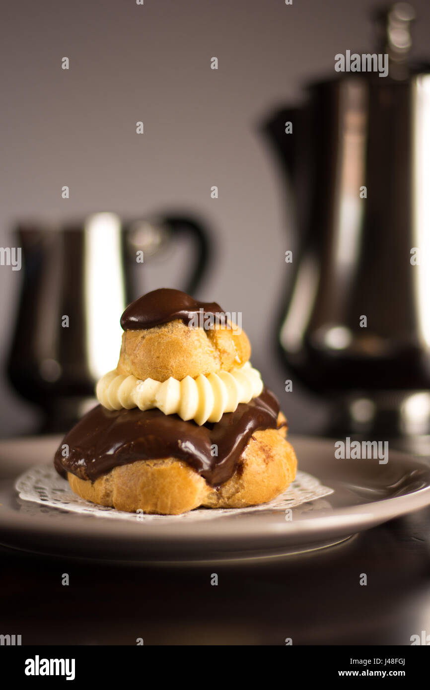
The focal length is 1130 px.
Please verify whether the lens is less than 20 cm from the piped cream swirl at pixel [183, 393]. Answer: No.
